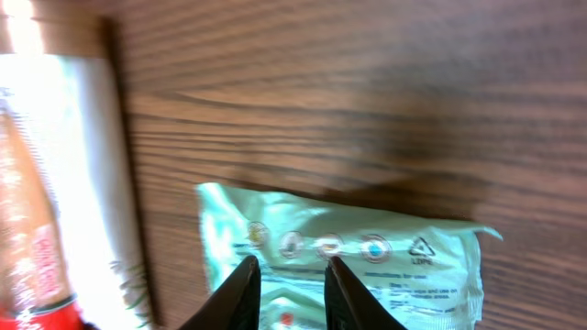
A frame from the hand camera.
distance from camera to the spot at (559, 243): 12 cm
distance from camera to the spot at (295, 143): 15 cm
distance from camera to the spot at (331, 261): 9 cm
